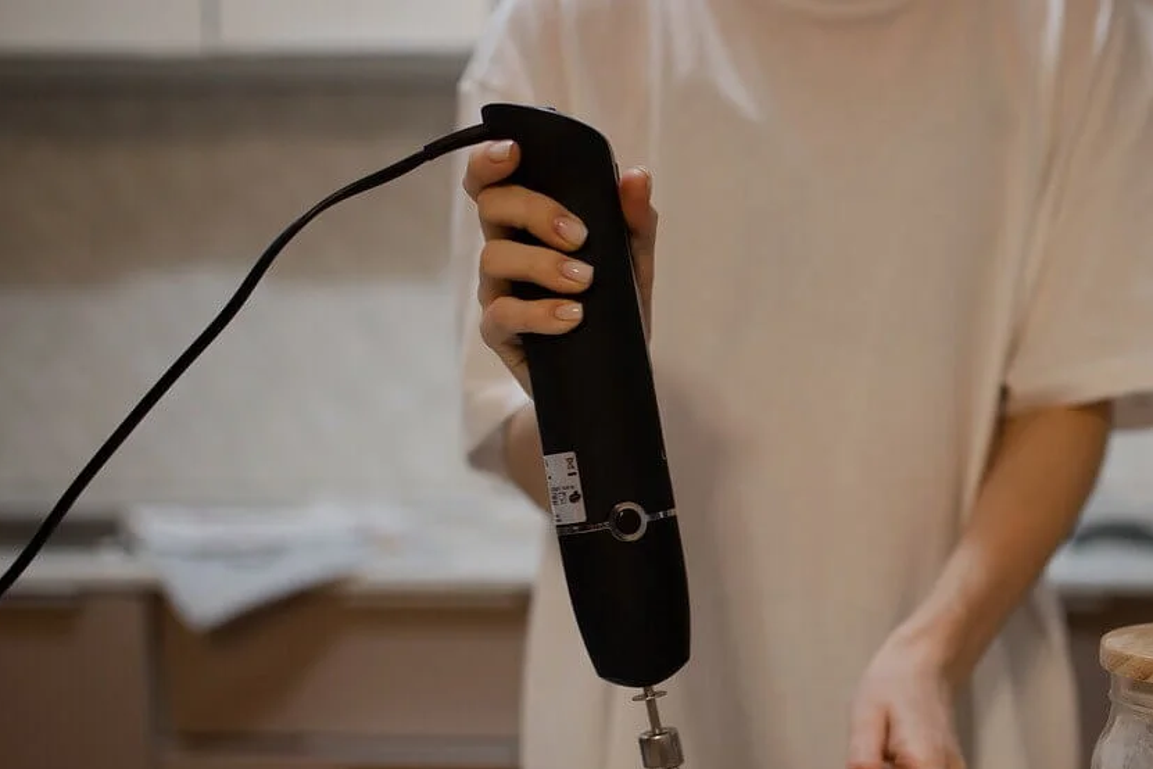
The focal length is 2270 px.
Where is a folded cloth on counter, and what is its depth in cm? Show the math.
Position in the image: (250, 553)
Edges: (136, 553), (400, 529)
Size in the image = sqrt((400 - 136)**2 + (553 - 529)**2) = 265 px
Actual size ~ 25.4 cm
Depth = focal length * actual size / size in the image = 2270 * 25.4 / 265 = 217.6 cm
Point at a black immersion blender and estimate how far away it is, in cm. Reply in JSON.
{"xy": [616, 494], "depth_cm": 98.6}
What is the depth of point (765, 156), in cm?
138.2
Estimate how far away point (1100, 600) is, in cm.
213.6
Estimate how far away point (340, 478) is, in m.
2.683
